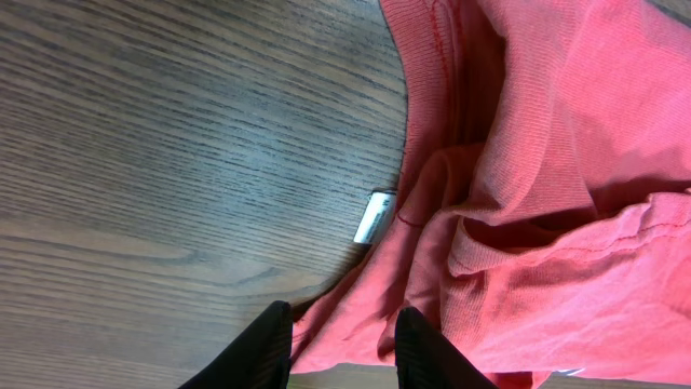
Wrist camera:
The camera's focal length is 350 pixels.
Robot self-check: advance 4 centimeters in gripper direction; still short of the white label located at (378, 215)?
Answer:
yep
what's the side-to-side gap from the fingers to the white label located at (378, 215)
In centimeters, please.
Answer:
1.5 centimeters to the right
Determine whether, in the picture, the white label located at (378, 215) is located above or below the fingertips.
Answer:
above
